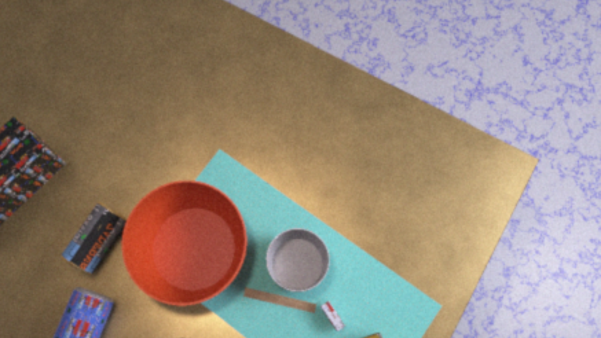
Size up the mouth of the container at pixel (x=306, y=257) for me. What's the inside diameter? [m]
0.105
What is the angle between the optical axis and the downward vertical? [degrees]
16
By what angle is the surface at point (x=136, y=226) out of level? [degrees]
78
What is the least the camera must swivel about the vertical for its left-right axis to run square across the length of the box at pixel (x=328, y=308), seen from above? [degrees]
39
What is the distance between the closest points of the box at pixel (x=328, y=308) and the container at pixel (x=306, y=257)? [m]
0.035
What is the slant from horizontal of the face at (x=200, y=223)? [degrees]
0
